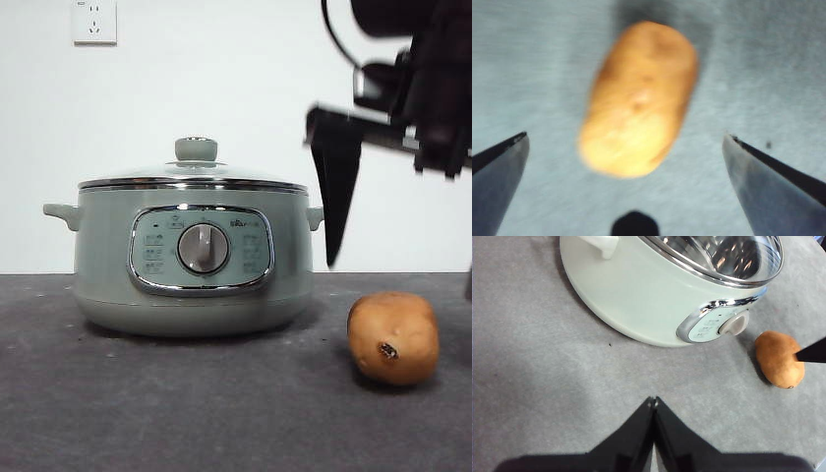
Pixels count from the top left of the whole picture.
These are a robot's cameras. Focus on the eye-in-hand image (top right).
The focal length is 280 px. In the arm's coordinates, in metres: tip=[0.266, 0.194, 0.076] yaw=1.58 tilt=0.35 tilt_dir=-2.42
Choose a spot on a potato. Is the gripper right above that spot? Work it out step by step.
Potato: pixel (640, 100)
Where the gripper would land: (637, 130)
Offset right in the picture ≈ 0.001 m
Offset up in the picture ≈ 0.016 m
Picture right, in the arm's axes = (cos(yaw), sin(yaw)) = (cos(1.58), sin(1.58)) = (-0.009, 1.000)
Picture up, in the arm's axes = (-sin(yaw), cos(yaw)) = (-1.000, -0.009)
Move = offset right × picture right + offset up × picture up = 0.001 × (-0.009, 1.000) + 0.016 × (-1.000, -0.009) = (-0.016, 0.001) m
Target = tip + move = (0.266, 0.194) + (-0.016, 0.001) = (0.250, 0.195) m
Length of the move = √((-0.016)² + 0.001²) = 0.016 m
Lined up (within 0.02 m)? 0.016 < 0.02, so yes
